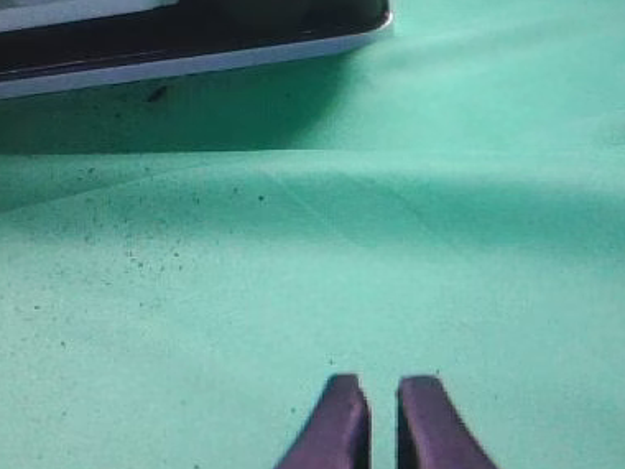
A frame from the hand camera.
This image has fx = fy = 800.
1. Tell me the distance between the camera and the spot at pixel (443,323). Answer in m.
0.266
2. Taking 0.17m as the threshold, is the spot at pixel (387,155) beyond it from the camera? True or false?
True.
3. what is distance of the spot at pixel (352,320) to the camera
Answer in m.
0.274
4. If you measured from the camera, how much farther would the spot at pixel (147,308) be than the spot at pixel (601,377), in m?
0.060
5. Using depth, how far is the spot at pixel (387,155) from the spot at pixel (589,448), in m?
0.154
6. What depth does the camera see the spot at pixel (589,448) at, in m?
0.224
